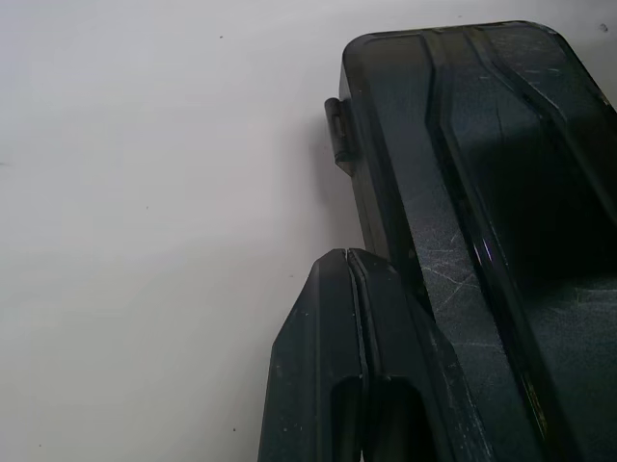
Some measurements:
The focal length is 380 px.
The distance from the camera to the lid located at (481, 192) comes out to 94 millimetres.
Of the surface at (521, 378) and the surface at (380, 176), the lower depth value goes to the surface at (521, 378).
The surface at (539, 139) sits 104 millimetres from the camera.
Along the camera's viewing axis, the surface at (322, 302) is 69 millimetres out.
Going straight from the lid located at (481, 192) to the surface at (539, 139) covers 28 millimetres.
With the surface at (555, 353) set to zero depth, the surface at (472, 147) sits at 26 millimetres.
Judging by eye, the surface at (603, 256) is 84 millimetres from the camera.
The distance separating the surface at (521, 378) and the surface at (603, 256) is roughly 35 millimetres.
